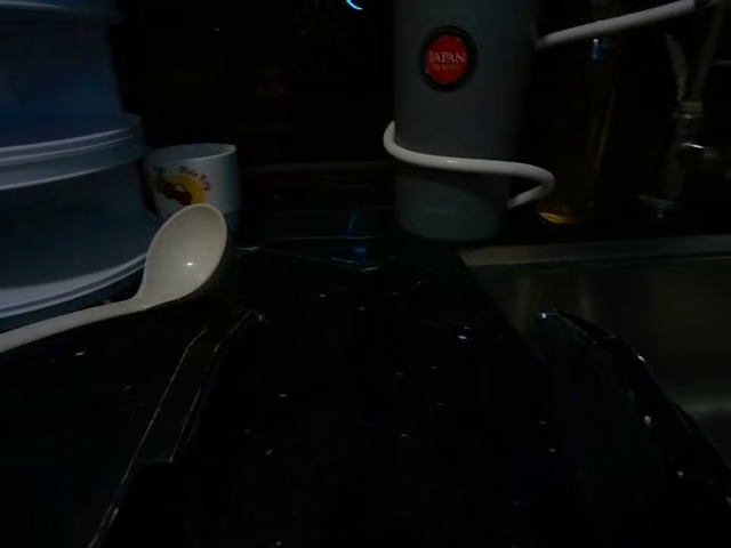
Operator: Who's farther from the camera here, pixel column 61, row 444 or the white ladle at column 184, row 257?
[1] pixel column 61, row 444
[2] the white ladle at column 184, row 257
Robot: 2
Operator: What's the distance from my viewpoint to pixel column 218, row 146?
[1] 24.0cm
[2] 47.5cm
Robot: 2
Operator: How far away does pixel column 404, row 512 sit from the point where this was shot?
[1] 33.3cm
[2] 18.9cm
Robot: 2
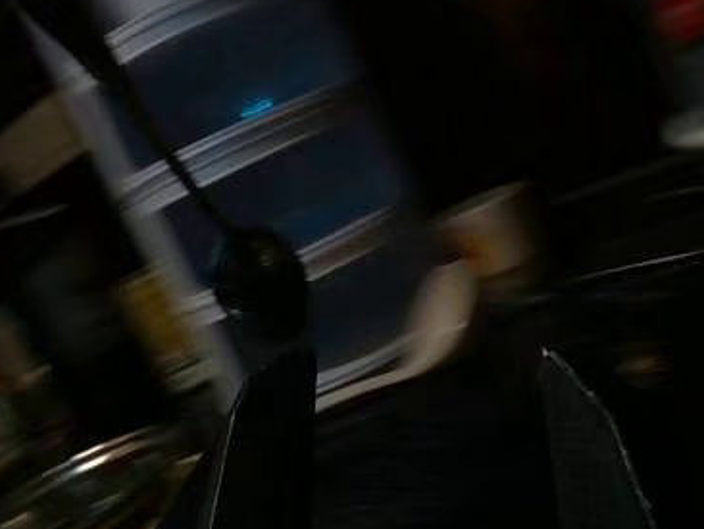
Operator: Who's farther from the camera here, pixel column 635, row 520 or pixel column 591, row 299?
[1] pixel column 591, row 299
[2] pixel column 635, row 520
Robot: 1
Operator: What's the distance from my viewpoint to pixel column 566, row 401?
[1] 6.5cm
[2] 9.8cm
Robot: 2
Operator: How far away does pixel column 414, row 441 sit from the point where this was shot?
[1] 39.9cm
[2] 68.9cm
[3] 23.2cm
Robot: 1
